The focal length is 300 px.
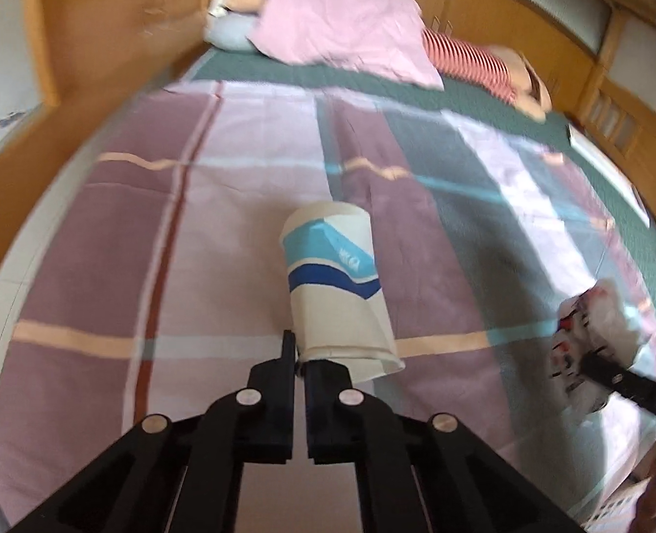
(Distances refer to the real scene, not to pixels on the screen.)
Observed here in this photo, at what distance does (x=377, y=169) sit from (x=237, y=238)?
0.18 meters

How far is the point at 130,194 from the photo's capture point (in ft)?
0.77

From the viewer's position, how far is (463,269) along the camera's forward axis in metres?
0.27

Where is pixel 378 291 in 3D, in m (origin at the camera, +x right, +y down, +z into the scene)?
(0.024, 0.012, 0.145)

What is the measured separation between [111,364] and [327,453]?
6.55 inches

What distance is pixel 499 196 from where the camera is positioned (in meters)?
0.37

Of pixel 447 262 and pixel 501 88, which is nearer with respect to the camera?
pixel 447 262

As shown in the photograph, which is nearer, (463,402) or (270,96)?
(463,402)

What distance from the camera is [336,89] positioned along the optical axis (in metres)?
0.48

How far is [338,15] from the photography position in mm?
534

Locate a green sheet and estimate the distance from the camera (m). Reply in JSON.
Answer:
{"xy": [260, 72], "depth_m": 0.498}

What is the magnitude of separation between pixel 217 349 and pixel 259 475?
0.09 metres

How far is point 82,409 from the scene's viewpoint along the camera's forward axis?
12.6cm

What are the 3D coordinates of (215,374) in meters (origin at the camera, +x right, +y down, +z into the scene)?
(-0.069, 0.068, 0.170)

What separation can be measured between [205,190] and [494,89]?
3.409ft

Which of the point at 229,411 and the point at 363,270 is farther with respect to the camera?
the point at 363,270

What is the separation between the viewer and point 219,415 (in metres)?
0.07

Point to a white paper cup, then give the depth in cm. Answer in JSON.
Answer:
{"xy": [339, 292], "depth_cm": 12.7}

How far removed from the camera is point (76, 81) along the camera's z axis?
0.19m
